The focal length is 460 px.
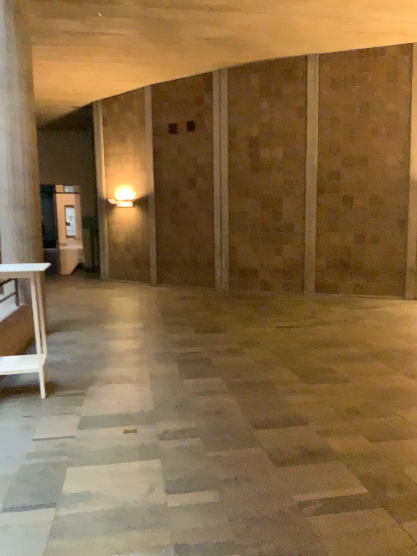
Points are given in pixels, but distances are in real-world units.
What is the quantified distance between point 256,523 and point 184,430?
1.17m

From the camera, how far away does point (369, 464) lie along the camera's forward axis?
2947 millimetres

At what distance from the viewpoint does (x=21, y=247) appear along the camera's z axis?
4.34 metres

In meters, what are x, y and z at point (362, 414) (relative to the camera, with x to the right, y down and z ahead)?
(1.24, 1.14, 3.71)

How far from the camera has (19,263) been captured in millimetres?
4332

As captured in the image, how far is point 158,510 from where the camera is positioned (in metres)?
2.53

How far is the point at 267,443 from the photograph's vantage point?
327 cm

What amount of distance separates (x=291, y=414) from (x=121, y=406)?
141 cm

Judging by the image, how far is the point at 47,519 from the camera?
246 centimetres

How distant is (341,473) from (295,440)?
0.48 meters

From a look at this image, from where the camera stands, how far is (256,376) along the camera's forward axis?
4664mm

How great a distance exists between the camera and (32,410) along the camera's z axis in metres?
3.85

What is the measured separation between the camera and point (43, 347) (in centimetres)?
441

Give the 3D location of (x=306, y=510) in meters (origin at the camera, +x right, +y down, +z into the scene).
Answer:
(0.53, 1.29, 2.51)

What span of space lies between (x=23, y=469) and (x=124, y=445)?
0.65m

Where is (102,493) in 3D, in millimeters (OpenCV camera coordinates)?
(-611, 1281, 2689)
